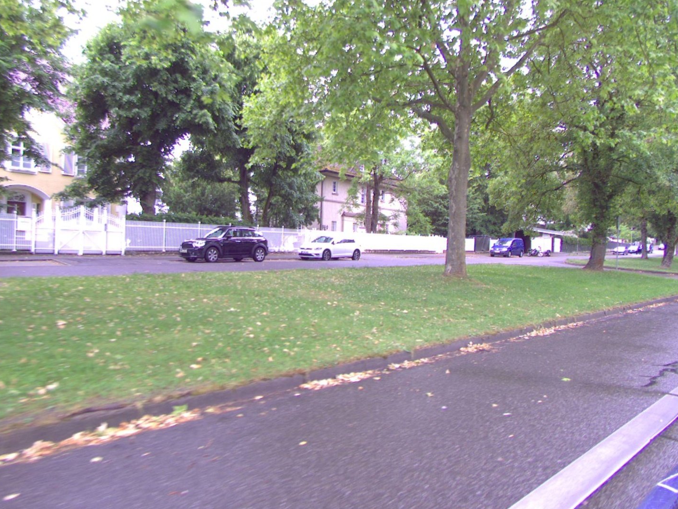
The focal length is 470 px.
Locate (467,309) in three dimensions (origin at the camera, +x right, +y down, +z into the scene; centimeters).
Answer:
(271, 112, 1037)

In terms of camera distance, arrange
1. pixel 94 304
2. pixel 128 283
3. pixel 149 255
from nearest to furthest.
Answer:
pixel 94 304 < pixel 128 283 < pixel 149 255

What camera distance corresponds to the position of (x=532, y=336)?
905 cm

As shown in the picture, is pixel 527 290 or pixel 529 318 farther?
pixel 527 290

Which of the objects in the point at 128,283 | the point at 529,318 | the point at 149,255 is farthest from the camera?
the point at 149,255

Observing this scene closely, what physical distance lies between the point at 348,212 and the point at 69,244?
29396mm

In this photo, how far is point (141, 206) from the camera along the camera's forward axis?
2429 centimetres

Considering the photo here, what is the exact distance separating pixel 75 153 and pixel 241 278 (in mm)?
19388

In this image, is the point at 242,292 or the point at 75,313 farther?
the point at 242,292

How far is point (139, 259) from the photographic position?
18313 mm

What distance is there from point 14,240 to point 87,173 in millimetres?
7039

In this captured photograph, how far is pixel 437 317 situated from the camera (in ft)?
30.8

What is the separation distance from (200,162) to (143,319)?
24697 mm

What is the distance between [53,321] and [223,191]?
1345 inches

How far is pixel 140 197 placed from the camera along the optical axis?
24.5 metres

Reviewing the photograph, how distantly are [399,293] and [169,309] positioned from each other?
592 cm

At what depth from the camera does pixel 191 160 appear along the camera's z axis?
28767 millimetres

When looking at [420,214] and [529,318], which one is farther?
[420,214]

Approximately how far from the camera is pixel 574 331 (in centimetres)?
970

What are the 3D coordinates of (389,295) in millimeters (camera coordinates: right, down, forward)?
(1150, 927, 11215)

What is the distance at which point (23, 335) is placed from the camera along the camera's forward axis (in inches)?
214

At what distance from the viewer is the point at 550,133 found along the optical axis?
74.4ft

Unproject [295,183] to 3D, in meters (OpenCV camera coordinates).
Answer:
(-2.79, -4.34, 29.92)
